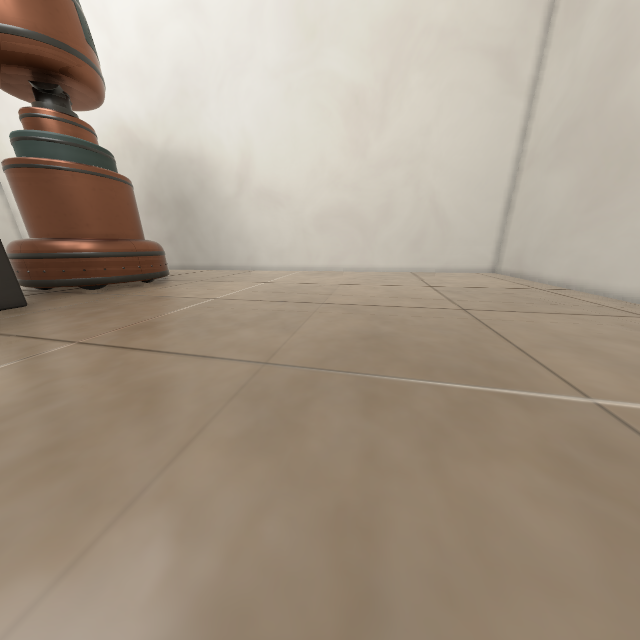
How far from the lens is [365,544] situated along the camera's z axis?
12.0cm

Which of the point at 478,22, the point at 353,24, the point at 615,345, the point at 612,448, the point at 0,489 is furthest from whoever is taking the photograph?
the point at 353,24

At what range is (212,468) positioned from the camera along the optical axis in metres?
0.162

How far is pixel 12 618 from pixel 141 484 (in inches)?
2.32

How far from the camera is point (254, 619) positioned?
0.096 meters

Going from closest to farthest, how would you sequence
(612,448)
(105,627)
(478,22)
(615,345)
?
(105,627), (612,448), (615,345), (478,22)

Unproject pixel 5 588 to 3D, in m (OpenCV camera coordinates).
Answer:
(-0.148, 0.126, 0.106)

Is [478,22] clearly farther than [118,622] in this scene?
Yes

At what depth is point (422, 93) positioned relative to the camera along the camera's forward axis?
1152 mm

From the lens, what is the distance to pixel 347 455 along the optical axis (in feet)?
0.562

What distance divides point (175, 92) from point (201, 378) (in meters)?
2.042

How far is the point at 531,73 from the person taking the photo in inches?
41.08

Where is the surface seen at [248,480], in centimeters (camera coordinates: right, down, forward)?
(-4.9, 10.9, 15.4)

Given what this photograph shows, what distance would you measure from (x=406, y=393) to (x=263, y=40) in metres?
1.941

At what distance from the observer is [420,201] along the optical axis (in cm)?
129.2

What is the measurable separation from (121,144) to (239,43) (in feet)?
3.492

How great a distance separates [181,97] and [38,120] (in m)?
0.919

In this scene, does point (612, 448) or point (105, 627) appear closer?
point (105, 627)

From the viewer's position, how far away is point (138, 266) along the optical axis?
0.988 meters

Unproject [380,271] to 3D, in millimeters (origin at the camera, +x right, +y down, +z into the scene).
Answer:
(391, -314, 1457)

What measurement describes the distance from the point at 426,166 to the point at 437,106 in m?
0.264

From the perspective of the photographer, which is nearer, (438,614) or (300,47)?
(438,614)

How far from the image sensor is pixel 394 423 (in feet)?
0.662
